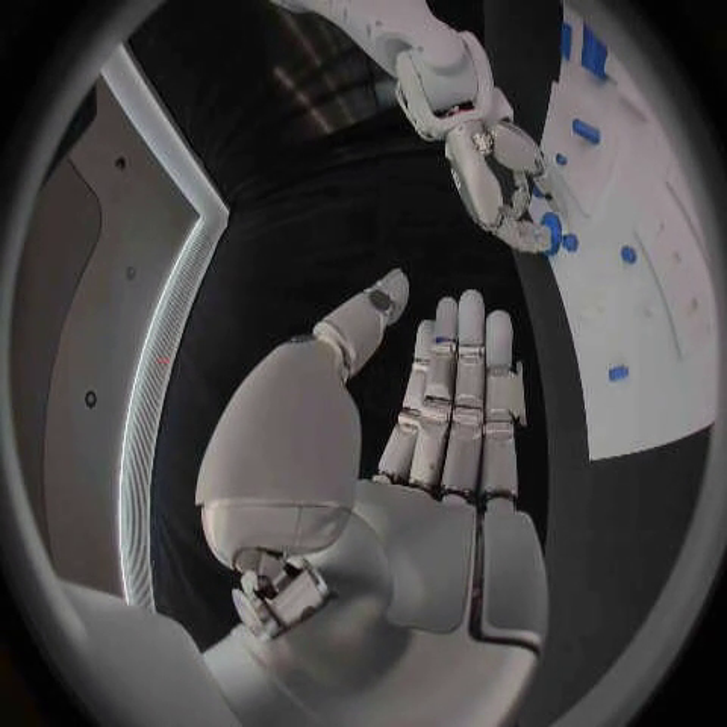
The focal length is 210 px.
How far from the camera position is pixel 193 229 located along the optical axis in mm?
970

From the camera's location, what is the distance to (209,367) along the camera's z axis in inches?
29.27
